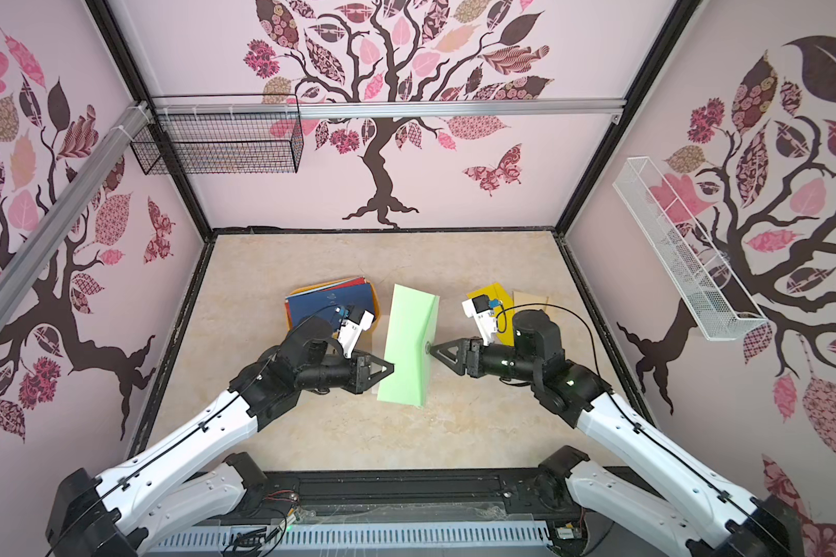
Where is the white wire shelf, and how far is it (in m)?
(669, 234), 0.840 m
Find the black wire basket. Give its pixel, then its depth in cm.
(161, 147), 100.0 cm
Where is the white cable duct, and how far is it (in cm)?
(464, 535), 71.5 cm
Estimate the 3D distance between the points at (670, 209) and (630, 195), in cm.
9.6
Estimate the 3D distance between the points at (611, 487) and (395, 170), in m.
0.884
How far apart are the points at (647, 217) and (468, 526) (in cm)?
79.3
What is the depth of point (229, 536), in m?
0.725
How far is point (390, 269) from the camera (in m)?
1.139
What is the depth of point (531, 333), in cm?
58.4
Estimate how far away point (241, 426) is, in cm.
49.5
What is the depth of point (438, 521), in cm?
72.4
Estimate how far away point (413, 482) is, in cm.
78.0
